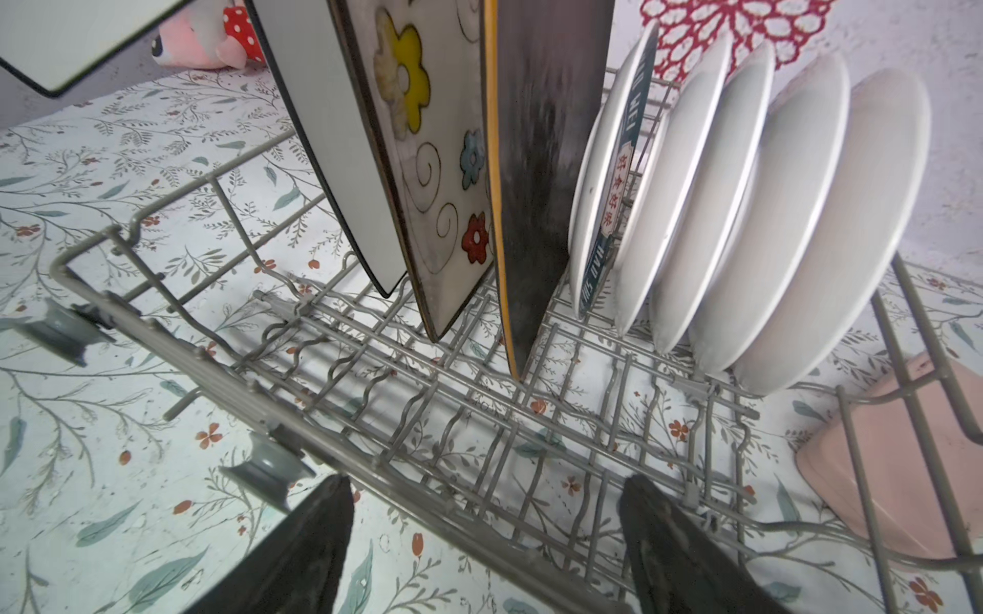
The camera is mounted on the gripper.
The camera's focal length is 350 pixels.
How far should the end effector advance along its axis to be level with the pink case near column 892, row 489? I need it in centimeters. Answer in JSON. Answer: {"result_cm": 6.3}
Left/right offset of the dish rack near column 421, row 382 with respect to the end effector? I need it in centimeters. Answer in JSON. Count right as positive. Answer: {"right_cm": -4.2}
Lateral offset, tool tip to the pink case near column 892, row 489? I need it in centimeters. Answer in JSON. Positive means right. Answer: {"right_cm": 22.8}
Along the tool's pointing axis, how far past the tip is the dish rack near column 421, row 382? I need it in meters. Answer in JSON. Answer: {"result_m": 0.122}
